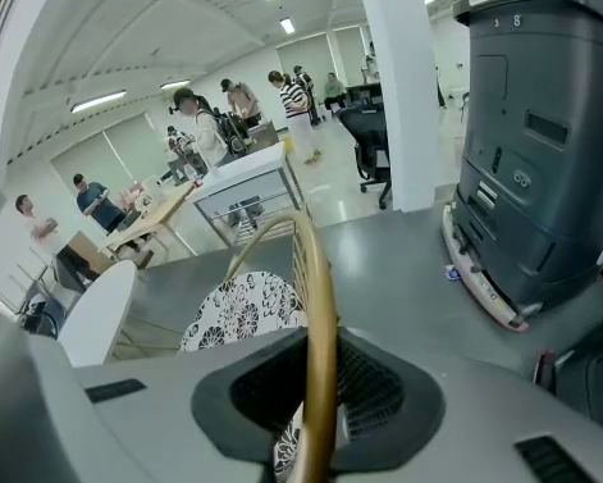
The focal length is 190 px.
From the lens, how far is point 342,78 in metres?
4.530

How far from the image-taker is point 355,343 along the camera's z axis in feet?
0.261

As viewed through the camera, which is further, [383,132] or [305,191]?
[305,191]

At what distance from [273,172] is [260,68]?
538.0 centimetres

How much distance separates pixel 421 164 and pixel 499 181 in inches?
20.16

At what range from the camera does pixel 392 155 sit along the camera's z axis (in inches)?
39.70

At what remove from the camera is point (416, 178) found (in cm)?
93.4

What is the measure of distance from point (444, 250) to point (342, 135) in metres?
3.658

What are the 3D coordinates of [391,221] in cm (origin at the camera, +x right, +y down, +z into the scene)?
(54.0, -12.3, 108.6)

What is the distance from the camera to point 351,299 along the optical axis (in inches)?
33.60

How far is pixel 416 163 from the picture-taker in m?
0.872

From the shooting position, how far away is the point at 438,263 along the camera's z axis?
2.526 ft

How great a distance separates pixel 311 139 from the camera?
289.2cm

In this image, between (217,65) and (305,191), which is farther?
(217,65)

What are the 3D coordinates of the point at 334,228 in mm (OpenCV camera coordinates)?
(215, -83, 1234)

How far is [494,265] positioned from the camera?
50.0 cm

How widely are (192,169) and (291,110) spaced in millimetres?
1967

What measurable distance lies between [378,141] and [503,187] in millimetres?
1023

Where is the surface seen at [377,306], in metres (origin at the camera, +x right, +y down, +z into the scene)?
(0.321, 0.286, 0.773)

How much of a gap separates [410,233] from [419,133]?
528mm

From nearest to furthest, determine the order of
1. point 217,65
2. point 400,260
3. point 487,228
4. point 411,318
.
point 487,228
point 411,318
point 400,260
point 217,65

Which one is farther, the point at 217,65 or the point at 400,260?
the point at 217,65

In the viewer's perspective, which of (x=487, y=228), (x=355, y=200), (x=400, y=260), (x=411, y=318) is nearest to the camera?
(x=487, y=228)
